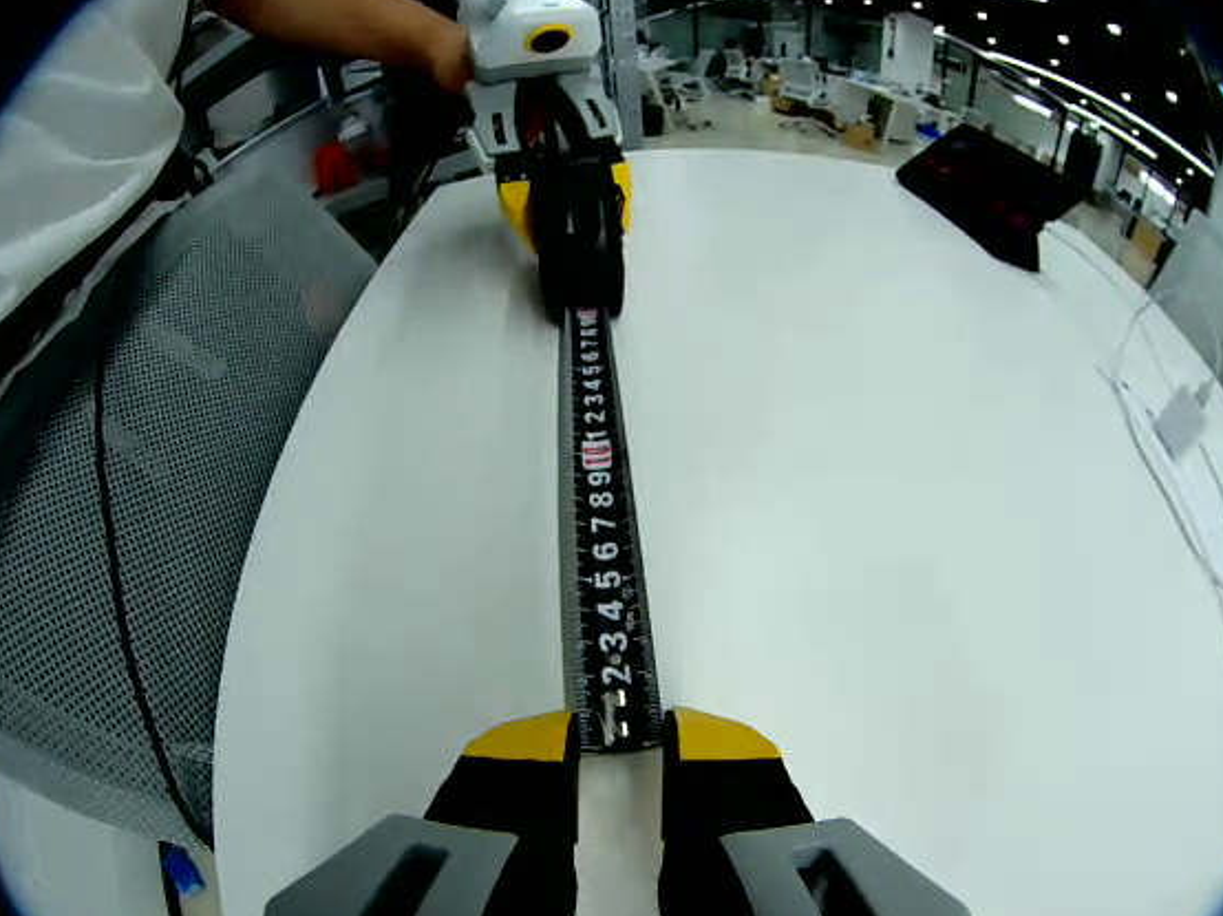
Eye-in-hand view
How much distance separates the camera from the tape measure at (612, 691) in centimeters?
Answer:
11.8 centimeters
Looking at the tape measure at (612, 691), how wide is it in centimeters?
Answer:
2.4 centimeters
